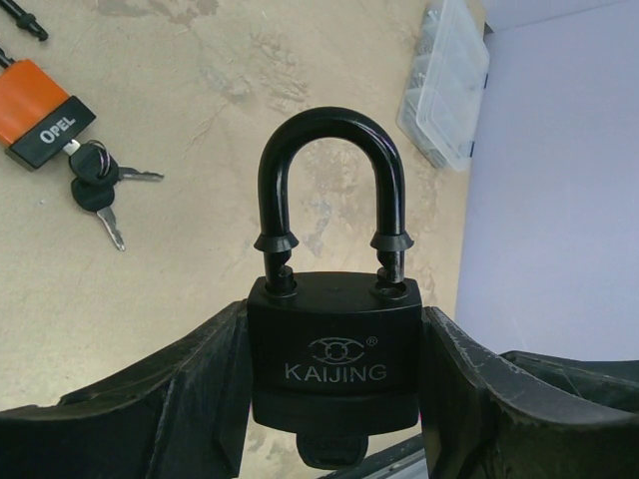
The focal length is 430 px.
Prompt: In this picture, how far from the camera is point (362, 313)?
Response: 12.0 cm

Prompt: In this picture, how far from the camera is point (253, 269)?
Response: 37.9 cm

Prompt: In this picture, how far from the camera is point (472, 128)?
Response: 60.0 cm

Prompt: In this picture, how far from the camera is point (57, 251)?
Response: 27.1 cm

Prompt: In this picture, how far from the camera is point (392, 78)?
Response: 52.2 cm

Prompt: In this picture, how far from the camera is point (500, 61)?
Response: 75.7 cm

